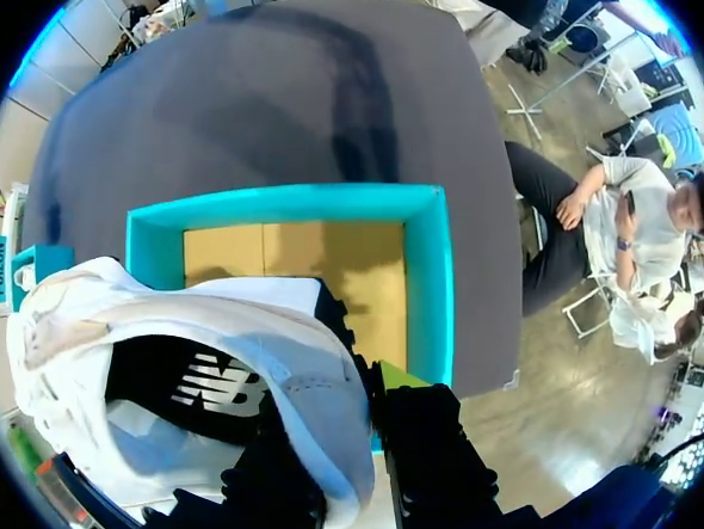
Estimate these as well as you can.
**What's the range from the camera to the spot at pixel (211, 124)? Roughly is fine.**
The camera is 0.36 m from the spot at pixel (211, 124).

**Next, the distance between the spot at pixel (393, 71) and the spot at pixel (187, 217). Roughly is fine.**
About 0.45 m, straight-line.

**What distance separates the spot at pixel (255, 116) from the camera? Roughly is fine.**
Around 0.36 m.

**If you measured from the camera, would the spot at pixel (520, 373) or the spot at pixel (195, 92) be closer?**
The spot at pixel (195, 92), by the look of it.

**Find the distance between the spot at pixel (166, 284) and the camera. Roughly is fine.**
Roughly 0.29 m from the viewpoint.

